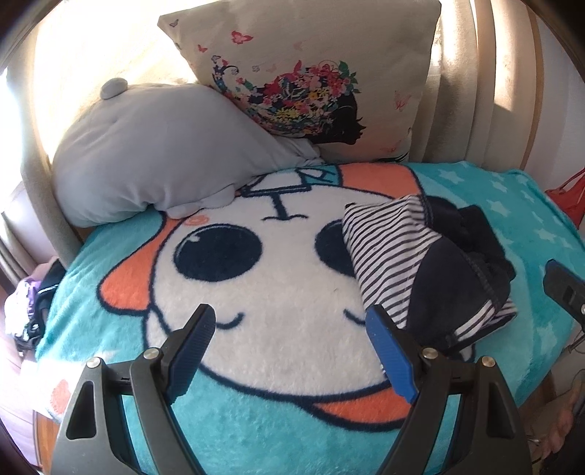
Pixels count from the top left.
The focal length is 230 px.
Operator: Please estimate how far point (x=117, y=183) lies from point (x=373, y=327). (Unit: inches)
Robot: About 12.7 inches
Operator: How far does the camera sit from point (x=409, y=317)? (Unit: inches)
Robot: About 5.0 inches
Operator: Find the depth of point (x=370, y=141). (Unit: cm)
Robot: About 31.7 centimeters
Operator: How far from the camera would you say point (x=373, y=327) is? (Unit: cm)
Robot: About 10.5 centimeters
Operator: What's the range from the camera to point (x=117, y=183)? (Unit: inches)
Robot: About 8.8 inches
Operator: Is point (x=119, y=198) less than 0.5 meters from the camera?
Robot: Yes
